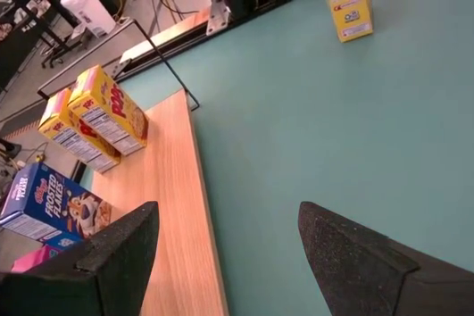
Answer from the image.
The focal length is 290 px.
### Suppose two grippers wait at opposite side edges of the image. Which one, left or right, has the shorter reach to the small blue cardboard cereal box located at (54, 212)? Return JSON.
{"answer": "left"}

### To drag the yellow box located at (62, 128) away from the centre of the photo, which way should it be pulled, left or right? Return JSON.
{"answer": "left"}

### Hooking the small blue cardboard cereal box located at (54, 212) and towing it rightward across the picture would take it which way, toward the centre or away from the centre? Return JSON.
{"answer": "toward the centre"}

